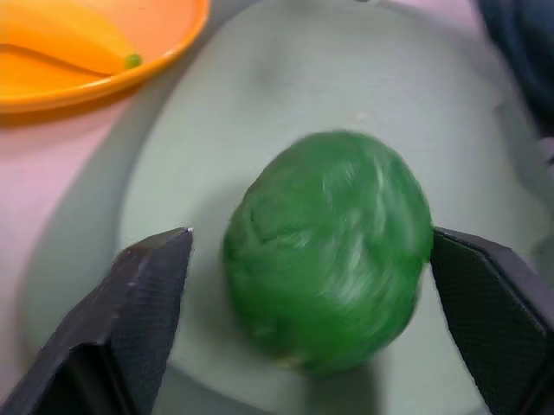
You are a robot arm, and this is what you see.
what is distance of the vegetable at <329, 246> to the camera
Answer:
Estimated at 7.5 centimetres.
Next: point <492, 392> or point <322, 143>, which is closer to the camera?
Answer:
It's point <492, 392>.
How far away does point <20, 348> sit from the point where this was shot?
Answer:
Around 10.1 centimetres.
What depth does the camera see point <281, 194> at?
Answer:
I'd estimate 8.2 centimetres.
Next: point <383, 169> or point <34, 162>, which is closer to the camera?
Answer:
Point <383, 169>.
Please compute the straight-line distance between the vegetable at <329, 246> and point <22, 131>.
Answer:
The distance is about 15.9 centimetres.
